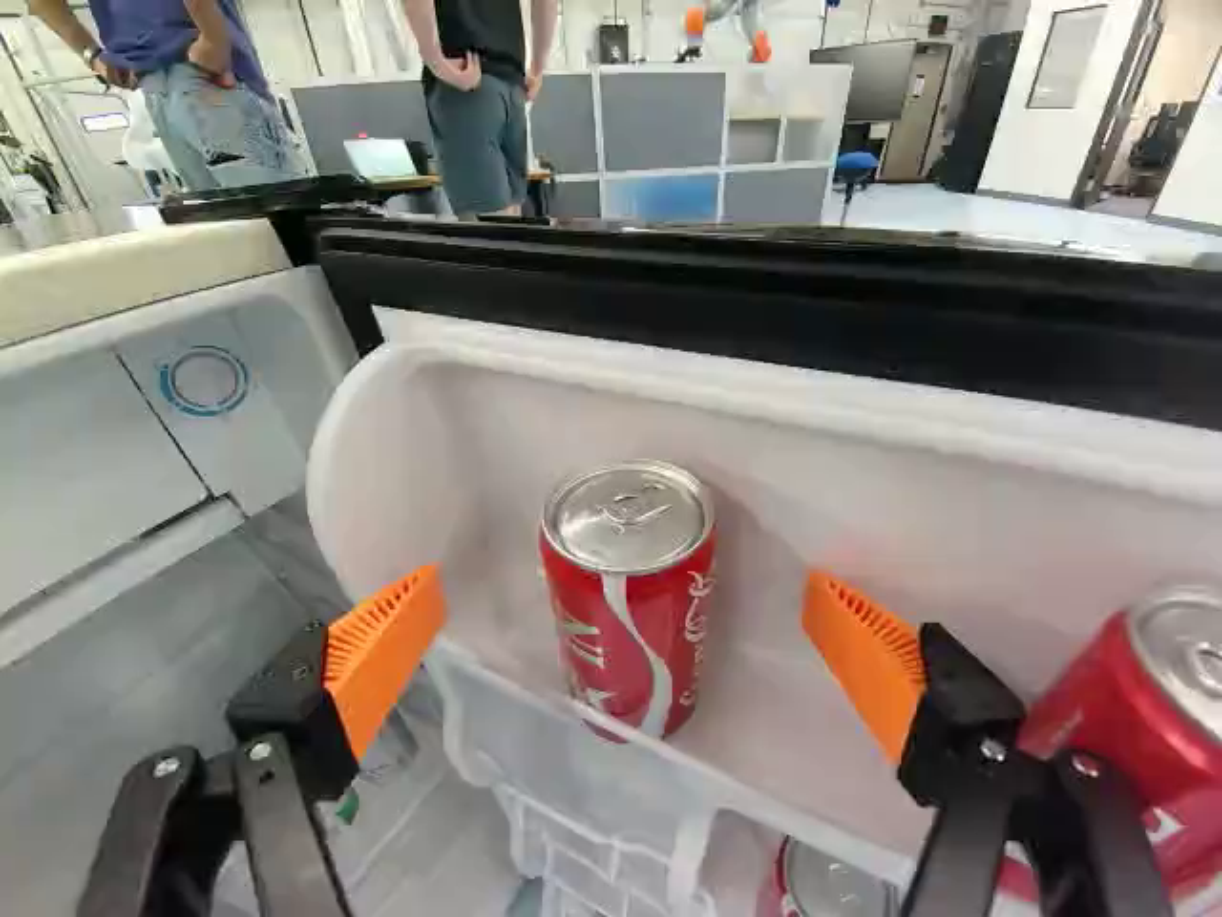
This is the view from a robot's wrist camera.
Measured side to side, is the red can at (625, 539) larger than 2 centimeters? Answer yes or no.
yes
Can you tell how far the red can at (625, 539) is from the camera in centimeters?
Estimated at 13.7 centimeters.
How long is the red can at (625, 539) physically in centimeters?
close to 9.5 centimeters
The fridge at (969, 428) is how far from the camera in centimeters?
It's about 11.5 centimeters away.
